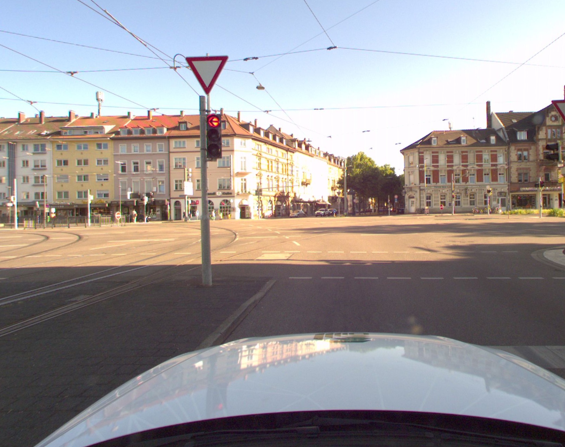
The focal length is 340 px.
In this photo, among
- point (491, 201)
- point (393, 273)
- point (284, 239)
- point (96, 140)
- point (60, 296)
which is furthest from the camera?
point (96, 140)

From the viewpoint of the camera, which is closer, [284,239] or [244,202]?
[284,239]

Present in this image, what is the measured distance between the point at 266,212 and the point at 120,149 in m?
27.2

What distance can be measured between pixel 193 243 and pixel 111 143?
56.6m

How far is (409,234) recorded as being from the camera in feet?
52.1

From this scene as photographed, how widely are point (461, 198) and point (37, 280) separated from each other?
57.6 metres

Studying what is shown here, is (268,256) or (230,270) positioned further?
(268,256)

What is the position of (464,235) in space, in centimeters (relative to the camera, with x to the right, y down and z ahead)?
(849, 56, 1465)

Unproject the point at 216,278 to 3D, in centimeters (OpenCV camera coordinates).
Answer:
(-128, 110, 732)

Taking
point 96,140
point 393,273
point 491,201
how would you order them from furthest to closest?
point 96,140, point 491,201, point 393,273

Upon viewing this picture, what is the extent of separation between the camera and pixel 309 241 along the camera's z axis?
14.0 meters

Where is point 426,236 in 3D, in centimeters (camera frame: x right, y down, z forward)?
(664, 59, 1468)

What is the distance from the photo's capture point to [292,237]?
1575 centimetres

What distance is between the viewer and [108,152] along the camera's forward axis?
63.7m

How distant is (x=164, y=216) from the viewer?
206ft

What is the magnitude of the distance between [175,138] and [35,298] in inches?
2315

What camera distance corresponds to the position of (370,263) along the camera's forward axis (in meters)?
8.42

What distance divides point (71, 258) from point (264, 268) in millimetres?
6855

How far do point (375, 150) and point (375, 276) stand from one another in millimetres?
17623

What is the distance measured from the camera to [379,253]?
33.4 feet

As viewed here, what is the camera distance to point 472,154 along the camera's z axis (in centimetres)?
5237

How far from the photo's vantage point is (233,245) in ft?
44.5

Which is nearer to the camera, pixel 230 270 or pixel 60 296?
pixel 60 296
